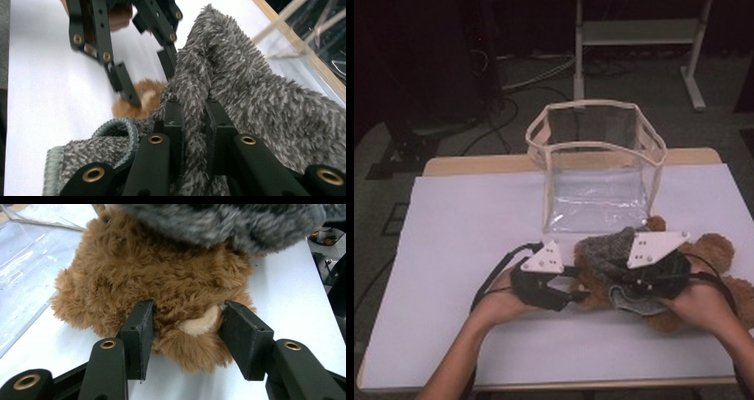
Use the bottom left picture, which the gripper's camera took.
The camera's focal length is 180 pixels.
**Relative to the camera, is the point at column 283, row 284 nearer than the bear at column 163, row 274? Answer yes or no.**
No.

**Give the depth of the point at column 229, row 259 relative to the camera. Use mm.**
~98 millimetres.

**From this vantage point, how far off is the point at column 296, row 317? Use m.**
~0.181 metres.

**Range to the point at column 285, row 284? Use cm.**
~20.9 centimetres.

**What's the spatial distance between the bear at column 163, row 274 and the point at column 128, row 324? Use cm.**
~3.8 centimetres.

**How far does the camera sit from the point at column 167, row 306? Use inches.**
~3.7 inches.

